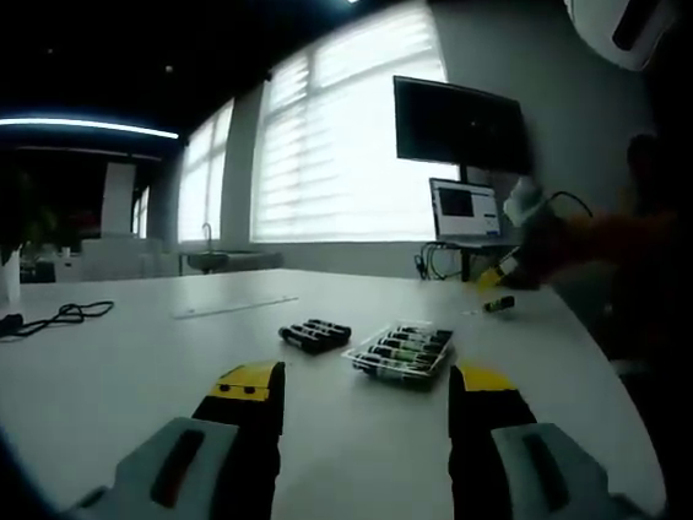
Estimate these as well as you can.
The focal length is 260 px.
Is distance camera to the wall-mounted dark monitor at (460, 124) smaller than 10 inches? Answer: Nope
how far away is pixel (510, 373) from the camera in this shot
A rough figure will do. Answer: Roughly 8 inches from the viewpoint.
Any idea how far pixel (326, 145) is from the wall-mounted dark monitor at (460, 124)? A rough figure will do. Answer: Just about 40 inches.
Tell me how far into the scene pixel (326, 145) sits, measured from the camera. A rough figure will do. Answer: Close to 66 inches.
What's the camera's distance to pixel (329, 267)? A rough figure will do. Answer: Looks like 68 inches.
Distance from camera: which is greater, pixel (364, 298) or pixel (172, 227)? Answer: Farther: pixel (172, 227)
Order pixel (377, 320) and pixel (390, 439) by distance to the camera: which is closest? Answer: pixel (390, 439)
